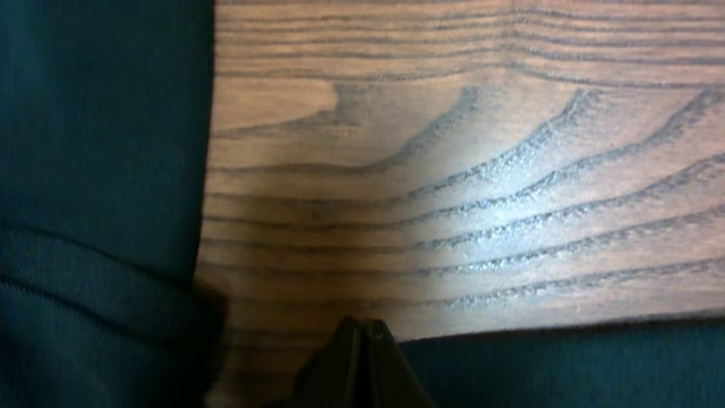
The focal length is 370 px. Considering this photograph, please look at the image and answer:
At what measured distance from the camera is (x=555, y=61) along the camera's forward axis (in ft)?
0.33

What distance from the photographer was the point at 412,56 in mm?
105

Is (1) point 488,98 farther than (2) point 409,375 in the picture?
Yes

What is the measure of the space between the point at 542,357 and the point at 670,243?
4.4 centimetres

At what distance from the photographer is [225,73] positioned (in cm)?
11.0

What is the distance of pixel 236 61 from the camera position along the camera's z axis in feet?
0.36

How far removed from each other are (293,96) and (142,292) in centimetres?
6.9

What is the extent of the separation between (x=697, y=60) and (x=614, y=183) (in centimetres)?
4.0

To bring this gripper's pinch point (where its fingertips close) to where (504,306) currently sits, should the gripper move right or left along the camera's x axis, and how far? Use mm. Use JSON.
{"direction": "right", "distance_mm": 38}

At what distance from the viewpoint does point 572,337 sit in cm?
9.4

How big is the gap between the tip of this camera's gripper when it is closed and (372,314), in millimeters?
7

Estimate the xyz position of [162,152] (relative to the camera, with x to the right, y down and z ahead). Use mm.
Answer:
(-57, -15, 105)

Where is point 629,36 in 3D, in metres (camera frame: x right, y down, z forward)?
(0.072, -0.046, 0.099)

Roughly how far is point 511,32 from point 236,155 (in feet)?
0.28

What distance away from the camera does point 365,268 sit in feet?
0.33

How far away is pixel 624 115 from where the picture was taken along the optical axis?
0.10m

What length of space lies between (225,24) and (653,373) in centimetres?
15.2

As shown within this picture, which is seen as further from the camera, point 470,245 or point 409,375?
point 470,245

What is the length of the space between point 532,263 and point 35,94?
0.490ft

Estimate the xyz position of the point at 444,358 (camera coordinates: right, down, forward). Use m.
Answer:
(0.022, 0.041, 0.098)

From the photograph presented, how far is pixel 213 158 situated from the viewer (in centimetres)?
10.8

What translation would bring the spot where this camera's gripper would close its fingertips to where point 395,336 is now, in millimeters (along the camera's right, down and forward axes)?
(10, 2, 4)

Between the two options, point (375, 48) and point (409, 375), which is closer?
point (409, 375)

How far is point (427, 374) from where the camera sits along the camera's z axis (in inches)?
3.86
